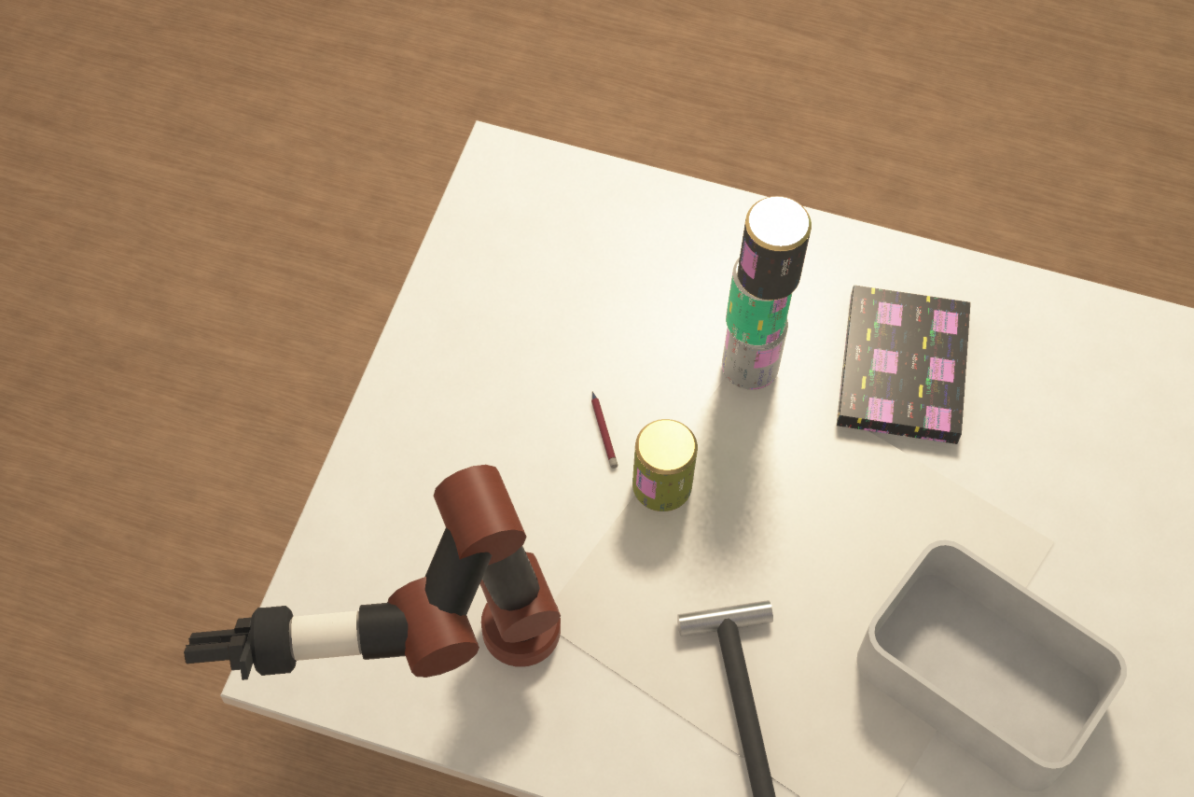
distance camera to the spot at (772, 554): 6.6 feet.
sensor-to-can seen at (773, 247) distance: 6.0 feet.
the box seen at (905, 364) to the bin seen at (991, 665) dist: 1.3 feet.
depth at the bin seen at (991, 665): 6.4 feet.
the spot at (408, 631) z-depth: 5.3 feet.
